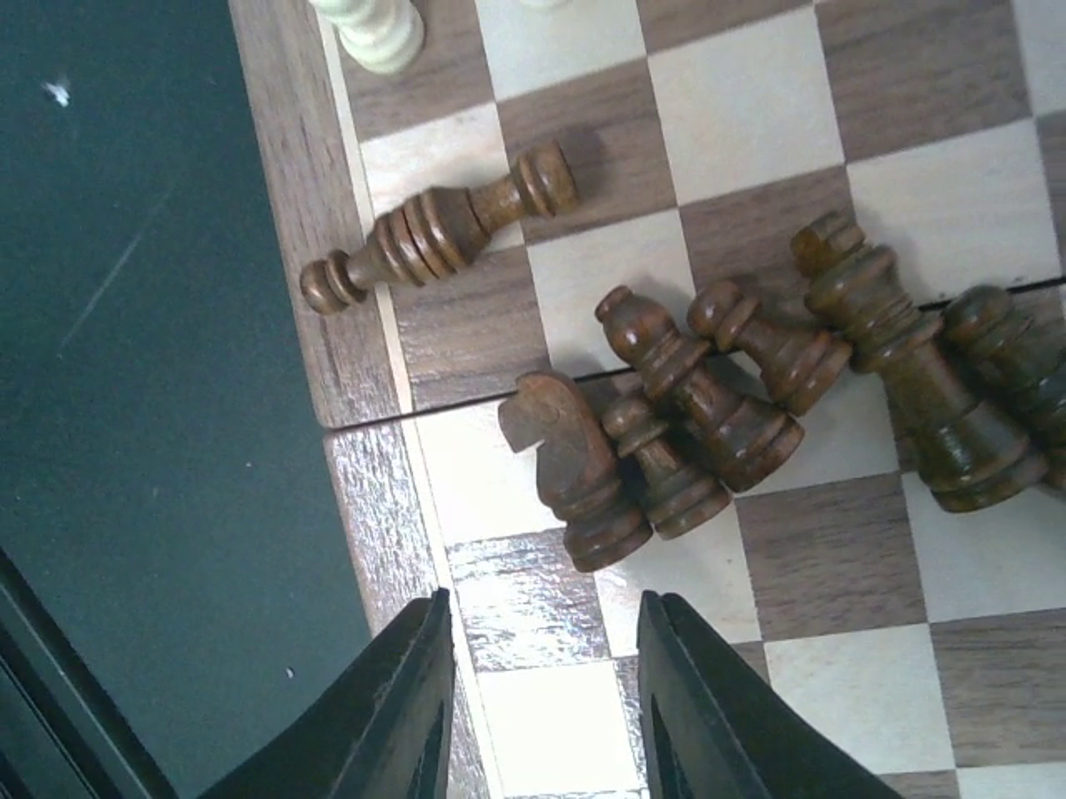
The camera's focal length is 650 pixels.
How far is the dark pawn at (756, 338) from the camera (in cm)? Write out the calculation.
True size ≈ 2.7 cm
Opposite edges: (695, 300), (832, 385)
Apparent size = √((832 − 695)² + (385 − 300)²) = 161 px
Depth = focal length × true size ÷ apparent size = 650 × 2.7 ÷ 161 = 10.9 cm
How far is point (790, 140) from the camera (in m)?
0.120
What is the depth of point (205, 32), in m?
0.170
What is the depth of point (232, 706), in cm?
18.7
